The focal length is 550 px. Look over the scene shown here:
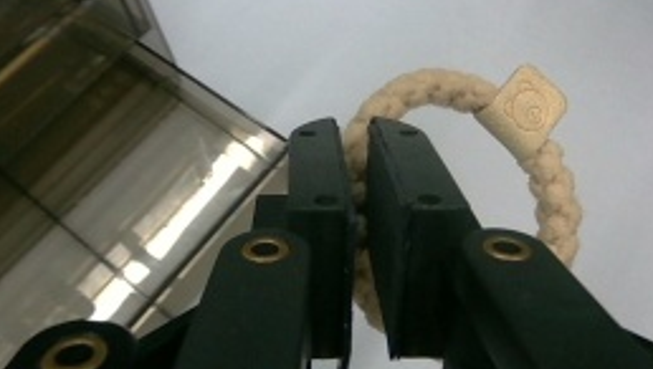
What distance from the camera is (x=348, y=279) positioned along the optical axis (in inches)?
3.27

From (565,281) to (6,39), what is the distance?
173mm

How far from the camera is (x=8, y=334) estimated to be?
20.1 cm

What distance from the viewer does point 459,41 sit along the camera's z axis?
260 millimetres

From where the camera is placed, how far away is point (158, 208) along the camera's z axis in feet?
0.732

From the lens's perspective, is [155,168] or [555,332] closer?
[555,332]

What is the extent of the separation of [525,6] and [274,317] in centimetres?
25.0

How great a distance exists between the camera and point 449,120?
0.786 feet

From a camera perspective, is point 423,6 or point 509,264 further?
point 423,6

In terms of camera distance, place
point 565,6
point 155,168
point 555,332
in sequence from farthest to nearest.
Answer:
point 565,6, point 155,168, point 555,332

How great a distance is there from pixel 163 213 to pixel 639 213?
18.7cm

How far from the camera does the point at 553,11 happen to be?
265 millimetres

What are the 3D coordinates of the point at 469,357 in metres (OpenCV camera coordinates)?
(0.020, 0.024, 0.076)

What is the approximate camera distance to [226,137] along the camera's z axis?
23.7 cm

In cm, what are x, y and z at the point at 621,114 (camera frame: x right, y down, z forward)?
(12.5, -3.0, 23.6)

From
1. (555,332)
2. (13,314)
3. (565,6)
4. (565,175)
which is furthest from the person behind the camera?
(565,6)

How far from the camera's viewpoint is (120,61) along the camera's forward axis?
215 millimetres

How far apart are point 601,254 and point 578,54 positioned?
0.097 meters

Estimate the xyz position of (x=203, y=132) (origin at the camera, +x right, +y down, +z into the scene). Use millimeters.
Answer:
(-54, -23, 238)

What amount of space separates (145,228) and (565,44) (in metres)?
0.204

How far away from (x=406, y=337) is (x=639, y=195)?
0.174 meters

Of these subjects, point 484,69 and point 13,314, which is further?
point 484,69

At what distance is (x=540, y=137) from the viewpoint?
0.107 metres
